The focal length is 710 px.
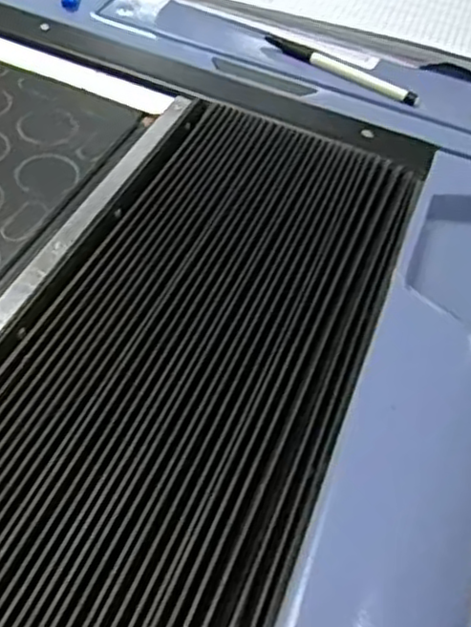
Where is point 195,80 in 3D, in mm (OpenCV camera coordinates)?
(-32, -186, 552)

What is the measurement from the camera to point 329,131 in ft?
1.744

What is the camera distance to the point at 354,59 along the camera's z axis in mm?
591

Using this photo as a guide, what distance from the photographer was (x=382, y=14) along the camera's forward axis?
63.2 cm

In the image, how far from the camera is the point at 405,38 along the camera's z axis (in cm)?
60.9

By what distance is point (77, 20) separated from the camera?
22.83 inches

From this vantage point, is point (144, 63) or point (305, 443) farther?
point (144, 63)

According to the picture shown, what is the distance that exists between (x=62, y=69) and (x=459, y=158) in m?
0.306

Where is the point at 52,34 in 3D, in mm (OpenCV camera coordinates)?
(-154, -235, 567)

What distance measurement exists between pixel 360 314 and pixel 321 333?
2.9 cm

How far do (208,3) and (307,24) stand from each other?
90 mm

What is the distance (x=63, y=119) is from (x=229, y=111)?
0.123 m

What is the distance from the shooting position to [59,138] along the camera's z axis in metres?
0.477

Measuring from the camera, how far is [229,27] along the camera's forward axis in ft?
1.981

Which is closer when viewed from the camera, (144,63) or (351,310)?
(351,310)

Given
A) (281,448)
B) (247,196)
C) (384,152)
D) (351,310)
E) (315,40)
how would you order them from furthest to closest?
(315,40)
(384,152)
(247,196)
(351,310)
(281,448)

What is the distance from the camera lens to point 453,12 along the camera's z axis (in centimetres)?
65.0

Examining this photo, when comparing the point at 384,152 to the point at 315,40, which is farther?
the point at 315,40

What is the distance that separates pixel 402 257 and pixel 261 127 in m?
0.142

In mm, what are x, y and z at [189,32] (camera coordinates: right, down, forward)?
(-40, -246, 599)

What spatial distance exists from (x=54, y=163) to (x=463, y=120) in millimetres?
319

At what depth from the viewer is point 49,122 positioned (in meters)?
0.487

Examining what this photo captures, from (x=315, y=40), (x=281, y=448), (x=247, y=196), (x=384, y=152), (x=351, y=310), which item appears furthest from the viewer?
(x=315, y=40)
